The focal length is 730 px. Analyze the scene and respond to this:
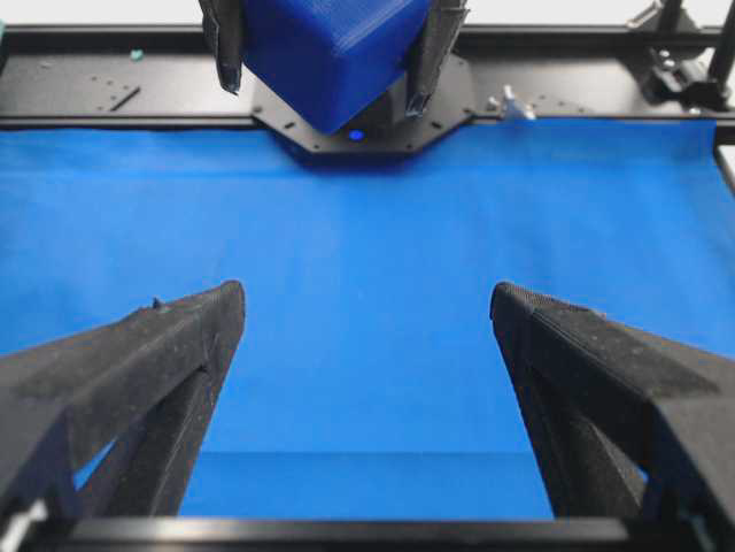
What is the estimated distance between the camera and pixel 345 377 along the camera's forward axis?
0.475 meters

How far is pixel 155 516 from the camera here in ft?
0.398

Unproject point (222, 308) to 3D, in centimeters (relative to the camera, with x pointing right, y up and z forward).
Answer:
(-2.7, -0.8, 14.9)

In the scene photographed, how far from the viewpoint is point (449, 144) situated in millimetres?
633

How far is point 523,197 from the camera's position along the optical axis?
0.602 m

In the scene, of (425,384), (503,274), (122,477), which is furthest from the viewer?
(503,274)

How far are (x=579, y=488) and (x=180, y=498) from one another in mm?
70

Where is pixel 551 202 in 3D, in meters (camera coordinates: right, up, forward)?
(0.161, 0.056, 0.597)

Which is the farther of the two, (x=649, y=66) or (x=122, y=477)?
(x=649, y=66)

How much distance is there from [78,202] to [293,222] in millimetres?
179

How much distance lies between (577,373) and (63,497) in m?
0.075

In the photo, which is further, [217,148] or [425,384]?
[217,148]

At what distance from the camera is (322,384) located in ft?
1.548

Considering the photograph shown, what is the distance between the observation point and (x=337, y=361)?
485mm

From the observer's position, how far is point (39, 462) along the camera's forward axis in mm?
88

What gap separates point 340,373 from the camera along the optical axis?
0.479m

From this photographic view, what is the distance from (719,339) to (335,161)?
32.6 centimetres

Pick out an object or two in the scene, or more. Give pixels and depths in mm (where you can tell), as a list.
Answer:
- block [327,53]
- black base plate [357,133]: 621 mm
